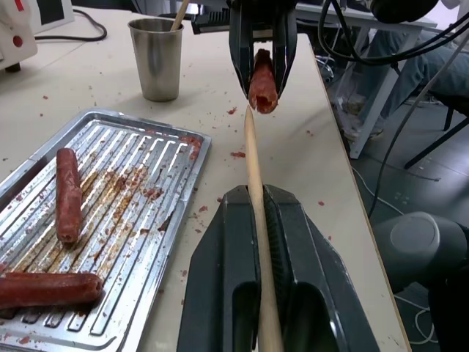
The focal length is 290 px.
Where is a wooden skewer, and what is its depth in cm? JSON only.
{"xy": [269, 337], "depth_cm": 6.4}
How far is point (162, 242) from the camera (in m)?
0.204
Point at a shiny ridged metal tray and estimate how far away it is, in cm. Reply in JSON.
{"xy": [139, 165], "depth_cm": 26.6}
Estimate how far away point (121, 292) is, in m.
0.176
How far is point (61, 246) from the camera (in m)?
0.195
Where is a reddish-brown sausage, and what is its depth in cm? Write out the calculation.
Location: (262, 95)
Edge pixels: (250, 81), (274, 81)
Apparent span = 274 − 250 = 24 px
True span ≈ 1.3 cm
Depth = focal length × true span ÷ apparent span = 290 × 1.3 ÷ 24 = 15.7 cm
